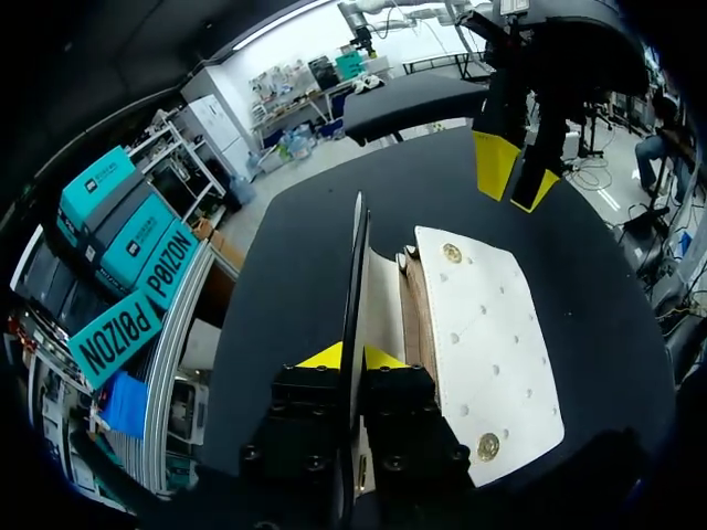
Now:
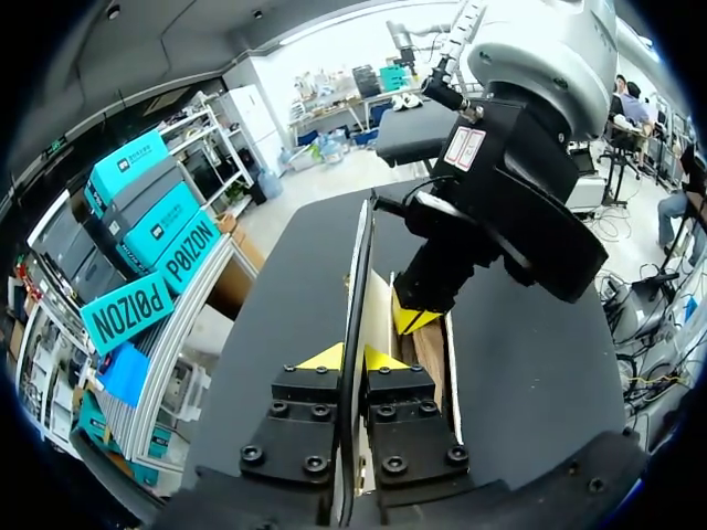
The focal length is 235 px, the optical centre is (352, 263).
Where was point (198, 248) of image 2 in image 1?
[177, 260]
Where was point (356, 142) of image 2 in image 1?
[322, 135]
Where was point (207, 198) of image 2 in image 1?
[181, 215]
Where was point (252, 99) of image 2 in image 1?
[213, 109]
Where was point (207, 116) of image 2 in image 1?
[170, 133]
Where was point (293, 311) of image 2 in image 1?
[283, 298]
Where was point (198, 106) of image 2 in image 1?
[160, 124]
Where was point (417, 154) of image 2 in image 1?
[386, 127]
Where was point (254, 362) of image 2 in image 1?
[250, 363]
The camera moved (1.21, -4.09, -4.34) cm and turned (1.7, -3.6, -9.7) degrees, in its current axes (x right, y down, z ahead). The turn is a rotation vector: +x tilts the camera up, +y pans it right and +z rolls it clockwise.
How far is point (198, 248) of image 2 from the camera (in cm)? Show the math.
Same point in image 1: (177, 260)
Lens distortion: too large to triangulate
Estimated depth: about 79.2 cm
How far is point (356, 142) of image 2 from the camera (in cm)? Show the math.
Same point in image 1: (322, 135)
Lens distortion: too large to triangulate
Estimated depth: about 385.2 cm
